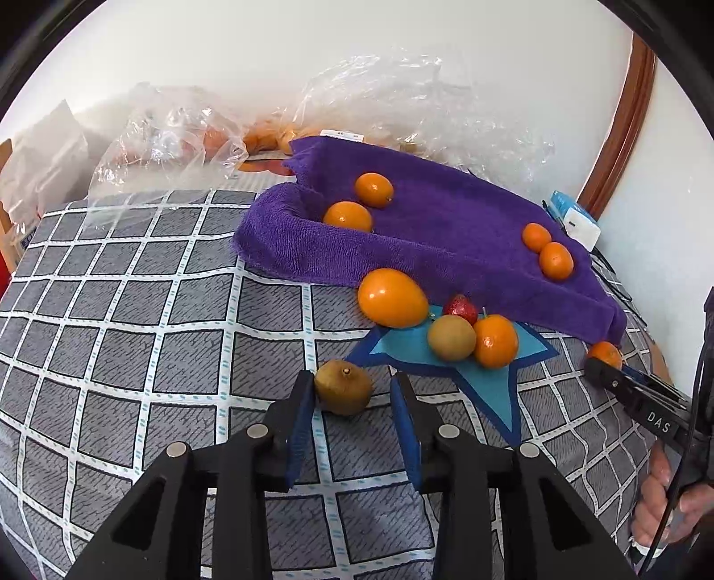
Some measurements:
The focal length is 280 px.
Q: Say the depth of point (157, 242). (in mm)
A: 159mm.
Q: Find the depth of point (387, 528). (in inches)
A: 3.3in.
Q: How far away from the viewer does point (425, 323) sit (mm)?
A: 164mm.
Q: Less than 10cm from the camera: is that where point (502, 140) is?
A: No.
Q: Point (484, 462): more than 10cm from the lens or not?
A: No.
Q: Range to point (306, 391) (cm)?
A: 9.9cm.
